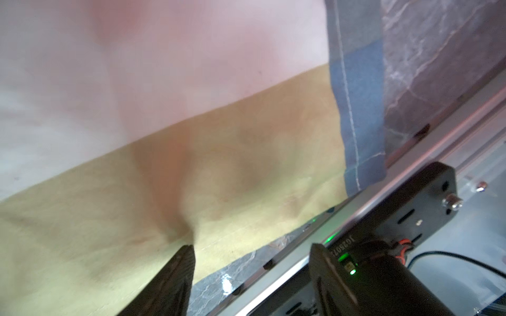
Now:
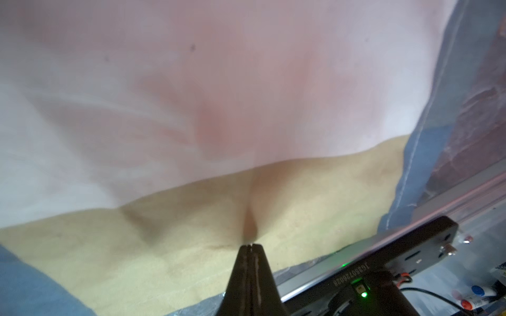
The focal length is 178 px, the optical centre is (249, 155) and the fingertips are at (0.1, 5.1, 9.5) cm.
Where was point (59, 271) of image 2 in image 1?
out of view
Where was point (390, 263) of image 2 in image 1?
[379, 230]
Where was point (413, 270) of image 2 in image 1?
[419, 235]
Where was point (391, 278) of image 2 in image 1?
[384, 248]
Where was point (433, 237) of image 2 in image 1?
[425, 189]
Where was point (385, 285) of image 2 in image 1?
[375, 257]
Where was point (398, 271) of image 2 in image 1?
[396, 238]
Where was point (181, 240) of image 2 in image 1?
[92, 238]
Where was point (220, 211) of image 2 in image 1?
[124, 198]
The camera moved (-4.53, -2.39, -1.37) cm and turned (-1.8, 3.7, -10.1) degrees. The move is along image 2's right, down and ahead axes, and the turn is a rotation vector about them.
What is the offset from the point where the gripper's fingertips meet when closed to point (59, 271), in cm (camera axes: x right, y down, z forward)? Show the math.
In image 1: out of view, so can't triangulate
Depth by eye ≈ 7.8 cm
Right of the camera ≈ -8.4 cm
Down from the camera ≈ 4.7 cm
From the fingertips = (right, down, depth) - fingertips = (-8.4, 4.7, 7.8) - (0.1, 5.1, 9.5) = (-8.5, -0.4, -1.7) cm
Between the fingers? no
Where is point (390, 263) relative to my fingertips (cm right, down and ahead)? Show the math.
In image 1: (379, 230)
Lens distortion: small
Without the rotation = (379, 230) rotated by (1.8, -3.7, 10.1) degrees = (347, 240)
Disparity in x = 347 - 390 = -43 px
Pixels from centre = 347 - 249 = 98 px
Depth = (focal length · move right - pixels from centre · move ahead) / disparity = (178 · (-4.53) - 98 · (-1.37)) / (-43) = (-806.34 - (-134.26)) / (-43) = -672.08 / (-43) = 15.6 cm
Right of the camera ≈ 12.4 cm
Down from the camera ≈ 8.8 cm
From the fingertips = (right, down, depth) - fingertips = (12.4, 8.8, 15.6) - (0.1, 5.1, 9.5) = (12.3, 3.7, 6.1) cm
Between the fingers? no
